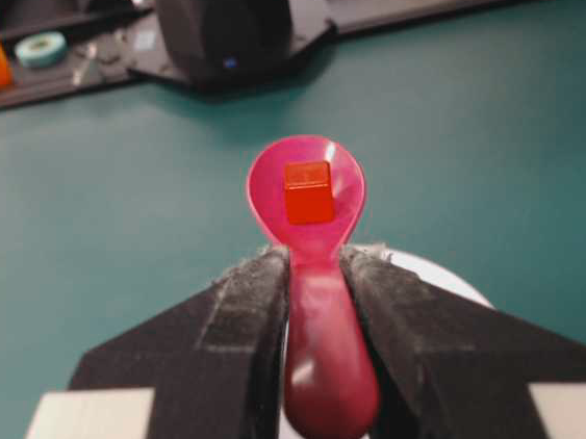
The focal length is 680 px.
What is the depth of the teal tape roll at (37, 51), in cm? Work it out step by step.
Actual size ≈ 5.2 cm
Edges: (15, 55), (65, 45)
Size in pixels = √((65 - 15)² + (55 - 45)²) = 51 px
Depth = focal length × actual size / size in pixels = 680 × 5.2 / 51 = 69.3 cm
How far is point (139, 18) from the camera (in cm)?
74.0
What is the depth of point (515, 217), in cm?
42.8
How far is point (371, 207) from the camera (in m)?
0.46
